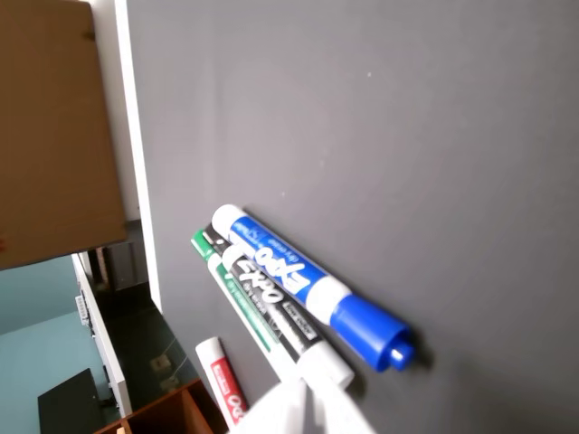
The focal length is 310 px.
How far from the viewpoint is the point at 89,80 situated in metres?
0.556

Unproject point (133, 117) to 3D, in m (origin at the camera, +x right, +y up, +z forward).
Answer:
(-0.167, 0.113, 0.342)

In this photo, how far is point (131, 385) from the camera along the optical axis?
2046mm

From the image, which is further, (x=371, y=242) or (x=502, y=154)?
(x=371, y=242)

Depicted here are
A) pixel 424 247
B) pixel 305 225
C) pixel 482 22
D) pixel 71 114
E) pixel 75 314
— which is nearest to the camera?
pixel 482 22

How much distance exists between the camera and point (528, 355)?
0.081 m

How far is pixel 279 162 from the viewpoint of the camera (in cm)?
14.6

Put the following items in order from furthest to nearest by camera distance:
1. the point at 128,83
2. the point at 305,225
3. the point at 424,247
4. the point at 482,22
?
the point at 128,83 > the point at 305,225 > the point at 424,247 > the point at 482,22

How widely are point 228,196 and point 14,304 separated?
3.066 meters

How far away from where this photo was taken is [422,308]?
103mm

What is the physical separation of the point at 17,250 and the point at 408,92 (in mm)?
695

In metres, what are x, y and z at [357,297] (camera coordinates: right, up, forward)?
(0.026, -0.028, 0.115)

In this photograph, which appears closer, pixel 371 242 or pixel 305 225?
pixel 371 242

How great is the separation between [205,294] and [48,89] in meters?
0.507

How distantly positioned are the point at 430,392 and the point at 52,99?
0.668 metres

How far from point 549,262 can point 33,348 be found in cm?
311.9

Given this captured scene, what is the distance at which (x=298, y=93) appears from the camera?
0.126 m

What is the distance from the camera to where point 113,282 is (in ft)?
7.649

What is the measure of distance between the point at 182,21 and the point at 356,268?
18.4 centimetres

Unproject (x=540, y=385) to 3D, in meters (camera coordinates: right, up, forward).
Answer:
(0.066, -0.043, 0.080)

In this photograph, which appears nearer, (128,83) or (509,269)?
(509,269)

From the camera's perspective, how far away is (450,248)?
91 millimetres

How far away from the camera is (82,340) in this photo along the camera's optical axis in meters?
2.401
